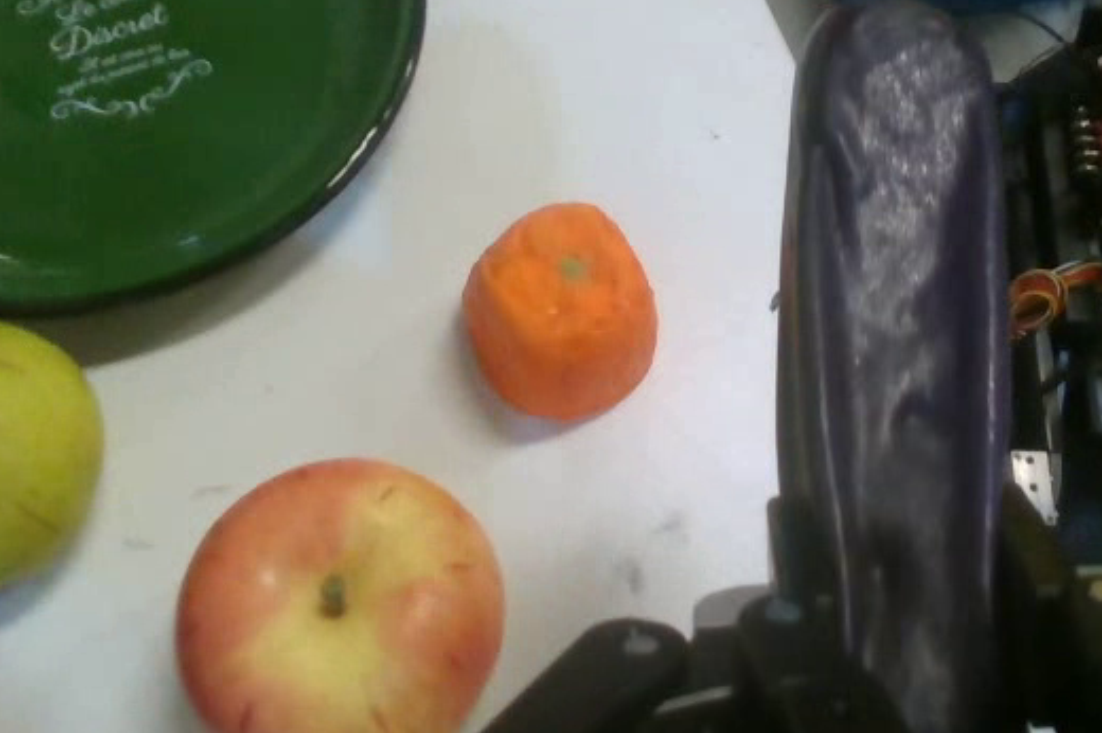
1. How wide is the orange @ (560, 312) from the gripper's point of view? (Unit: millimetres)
59 millimetres.
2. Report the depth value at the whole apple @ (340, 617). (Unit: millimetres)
314 millimetres.
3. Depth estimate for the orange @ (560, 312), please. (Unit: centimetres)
37.6 centimetres.
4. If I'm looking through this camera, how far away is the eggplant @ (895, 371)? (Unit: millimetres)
170 millimetres.
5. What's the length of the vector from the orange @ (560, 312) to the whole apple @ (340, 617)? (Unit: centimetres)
11.0 centimetres.
